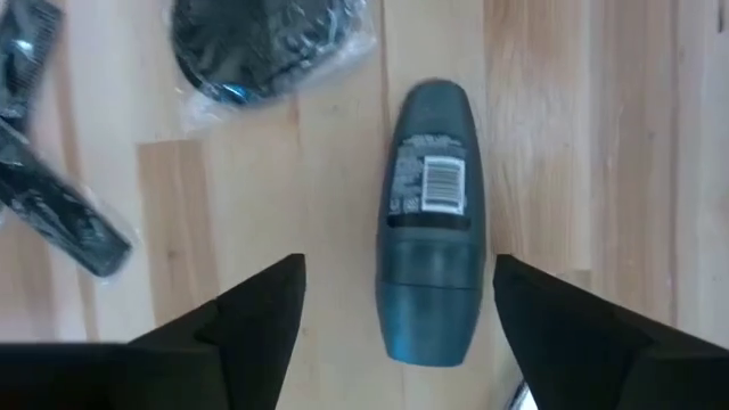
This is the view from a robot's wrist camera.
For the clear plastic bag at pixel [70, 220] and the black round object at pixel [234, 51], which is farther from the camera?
The clear plastic bag.

